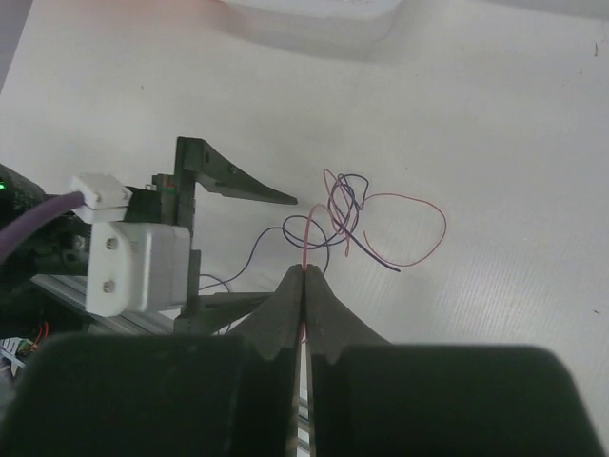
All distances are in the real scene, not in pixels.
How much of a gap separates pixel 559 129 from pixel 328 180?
229 millimetres

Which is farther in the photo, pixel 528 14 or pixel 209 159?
pixel 528 14

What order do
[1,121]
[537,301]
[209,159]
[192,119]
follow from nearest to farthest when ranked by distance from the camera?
[209,159]
[537,301]
[192,119]
[1,121]

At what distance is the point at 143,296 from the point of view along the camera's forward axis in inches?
6.89

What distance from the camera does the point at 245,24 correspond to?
0.477 metres

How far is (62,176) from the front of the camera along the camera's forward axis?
0.553 metres

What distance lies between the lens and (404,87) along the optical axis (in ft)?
1.314

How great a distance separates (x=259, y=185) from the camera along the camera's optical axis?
0.990ft

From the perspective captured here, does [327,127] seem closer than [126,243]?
No

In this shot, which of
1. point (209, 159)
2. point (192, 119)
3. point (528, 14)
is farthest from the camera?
point (192, 119)

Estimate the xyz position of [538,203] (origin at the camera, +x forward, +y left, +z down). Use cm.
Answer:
(34.7, -22.0, -2.8)

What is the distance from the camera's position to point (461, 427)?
29mm

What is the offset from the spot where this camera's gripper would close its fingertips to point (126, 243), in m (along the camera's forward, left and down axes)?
(0.022, 0.082, -0.013)

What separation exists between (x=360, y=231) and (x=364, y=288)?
61 millimetres

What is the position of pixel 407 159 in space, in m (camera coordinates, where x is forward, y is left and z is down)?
(0.391, -0.108, -0.078)

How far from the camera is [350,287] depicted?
0.396 m

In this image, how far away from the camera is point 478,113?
1.226 feet

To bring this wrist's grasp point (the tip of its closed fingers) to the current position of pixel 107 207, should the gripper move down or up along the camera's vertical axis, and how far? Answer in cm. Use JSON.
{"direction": "up", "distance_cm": 3.0}

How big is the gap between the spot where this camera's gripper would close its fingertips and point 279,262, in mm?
277

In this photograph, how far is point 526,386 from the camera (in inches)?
1.20

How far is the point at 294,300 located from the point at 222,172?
0.177m

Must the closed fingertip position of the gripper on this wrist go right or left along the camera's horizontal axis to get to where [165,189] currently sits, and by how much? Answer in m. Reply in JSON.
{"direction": "left", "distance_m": 0.082}

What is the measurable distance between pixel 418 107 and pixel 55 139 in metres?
0.533

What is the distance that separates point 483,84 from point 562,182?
0.406 feet

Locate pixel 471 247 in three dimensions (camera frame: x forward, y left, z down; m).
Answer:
(0.362, -0.162, 0.013)

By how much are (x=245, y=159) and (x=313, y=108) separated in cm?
10.2

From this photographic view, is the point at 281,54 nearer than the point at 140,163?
Yes
